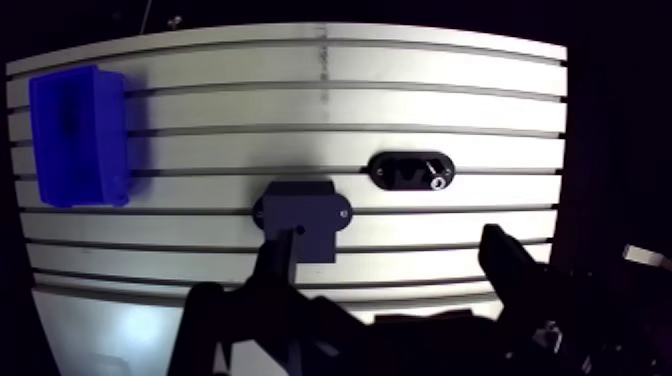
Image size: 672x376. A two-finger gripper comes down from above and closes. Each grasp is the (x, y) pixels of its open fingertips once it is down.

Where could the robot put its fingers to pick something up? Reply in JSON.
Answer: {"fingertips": [[412, 148], [412, 196]]}

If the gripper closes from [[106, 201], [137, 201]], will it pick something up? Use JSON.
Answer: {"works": false, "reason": "off_balance"}

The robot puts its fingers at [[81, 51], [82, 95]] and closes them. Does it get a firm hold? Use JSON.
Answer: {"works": true}

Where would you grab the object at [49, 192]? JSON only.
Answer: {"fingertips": [[79, 51], [84, 96]]}

